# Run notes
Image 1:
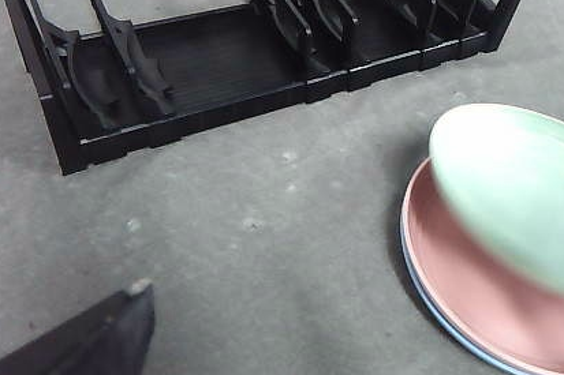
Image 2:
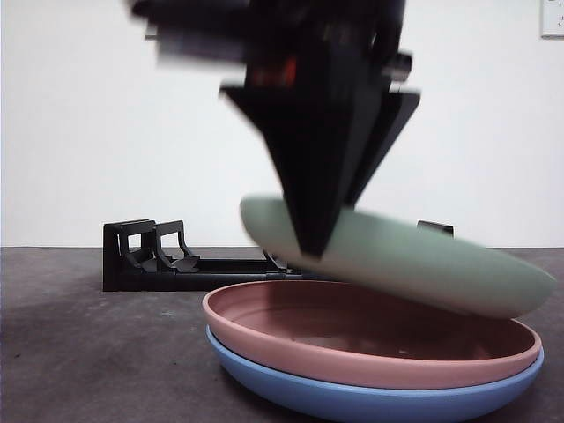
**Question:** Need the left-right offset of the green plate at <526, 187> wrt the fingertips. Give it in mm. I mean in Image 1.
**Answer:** 110 to the right

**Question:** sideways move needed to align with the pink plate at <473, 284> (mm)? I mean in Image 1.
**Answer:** 70 to the right

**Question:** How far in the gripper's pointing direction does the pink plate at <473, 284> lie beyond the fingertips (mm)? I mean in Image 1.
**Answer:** 272

